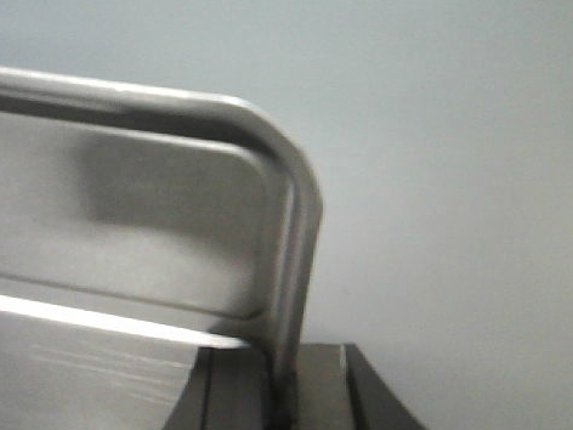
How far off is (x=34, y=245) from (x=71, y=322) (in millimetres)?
19

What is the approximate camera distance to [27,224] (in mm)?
122

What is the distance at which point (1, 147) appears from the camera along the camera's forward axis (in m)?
0.117

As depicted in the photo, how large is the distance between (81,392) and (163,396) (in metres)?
0.019

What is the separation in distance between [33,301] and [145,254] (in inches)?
1.24

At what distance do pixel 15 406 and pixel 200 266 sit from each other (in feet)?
0.201

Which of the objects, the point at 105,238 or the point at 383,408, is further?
the point at 105,238

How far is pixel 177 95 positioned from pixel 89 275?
4.5 centimetres

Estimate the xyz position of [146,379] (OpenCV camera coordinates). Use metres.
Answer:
(-0.031, 0.036, 0.130)

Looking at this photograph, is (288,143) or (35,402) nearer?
(288,143)

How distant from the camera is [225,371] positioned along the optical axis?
0.336ft

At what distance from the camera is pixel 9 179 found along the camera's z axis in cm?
11.9

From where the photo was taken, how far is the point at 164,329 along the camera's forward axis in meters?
0.125

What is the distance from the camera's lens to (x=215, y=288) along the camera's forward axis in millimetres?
119

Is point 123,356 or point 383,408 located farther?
point 123,356

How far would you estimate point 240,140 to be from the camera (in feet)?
0.350

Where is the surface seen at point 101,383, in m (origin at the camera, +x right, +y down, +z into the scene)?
(-0.041, 0.038, 0.133)

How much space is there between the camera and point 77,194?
0.117 m

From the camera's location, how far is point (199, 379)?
0.101 m

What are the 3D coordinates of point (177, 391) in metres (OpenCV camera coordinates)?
(-0.024, 0.039, 0.132)
